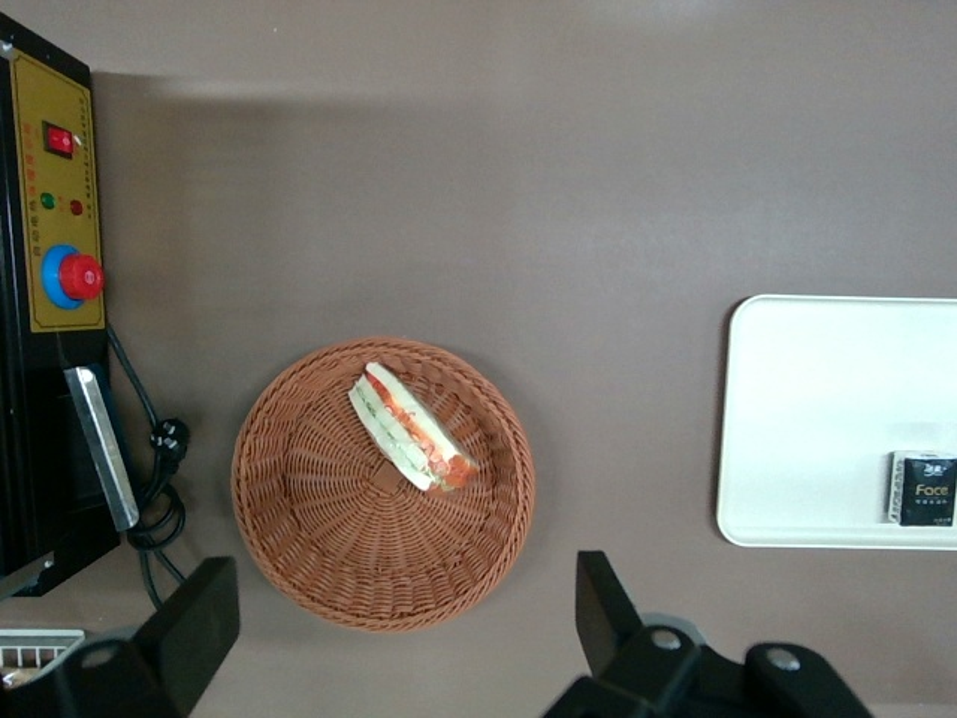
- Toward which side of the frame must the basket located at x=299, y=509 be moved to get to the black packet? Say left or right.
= right
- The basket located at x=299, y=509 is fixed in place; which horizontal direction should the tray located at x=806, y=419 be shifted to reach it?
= left
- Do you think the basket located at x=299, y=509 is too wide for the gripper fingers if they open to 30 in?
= no
